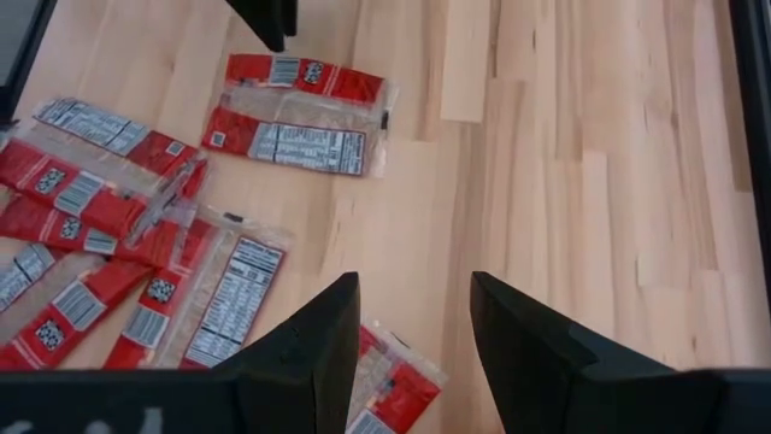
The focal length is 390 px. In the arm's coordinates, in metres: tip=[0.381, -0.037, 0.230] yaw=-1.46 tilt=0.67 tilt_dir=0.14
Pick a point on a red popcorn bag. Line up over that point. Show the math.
Red popcorn bag: at (89, 297)
Where the gripper would land: (399, 326)
Error right in the picture ~ -0.262 m
Error up in the picture ~ 0.022 m
Picture right, in the arm's axes = (cos(yaw), sin(yaw)) = (cos(-1.46), sin(-1.46)) = (0.111, -0.994)
Picture up, in the arm's axes = (-sin(yaw), cos(yaw)) = (0.994, 0.111)
Move = error right * picture right + error up * picture up = -0.262 * (0.111, -0.994) + 0.022 * (0.994, 0.111) = (-0.007, 0.263) m
New position = tip + move = (0.381, -0.037) + (-0.007, 0.263) = (0.374, 0.226) m
Length of the move = sqrt((-0.007)**2 + 0.263**2) = 0.263 m
Already lined up (within 0.02 m)? 0.263 >= 0.02, so no
